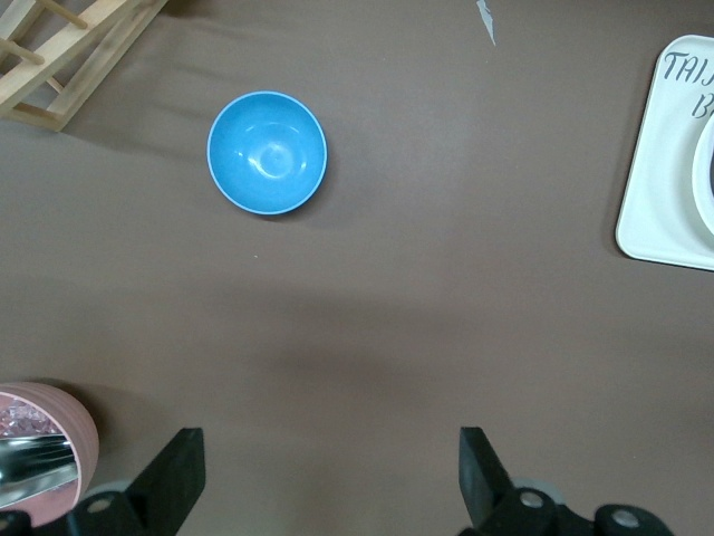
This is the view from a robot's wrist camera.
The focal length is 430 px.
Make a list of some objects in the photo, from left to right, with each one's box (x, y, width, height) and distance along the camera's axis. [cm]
- wooden dish rack: [0, 0, 167, 131]; 46.5 cm
- pink cup: [0, 382, 99, 144]; 51.6 cm
- metal scoop: [0, 434, 78, 74]; 54.0 cm
- blue bowl: [208, 92, 119, 122]; 51.6 cm
- white rectangular tray: [616, 36, 98, 234]; 53.5 cm

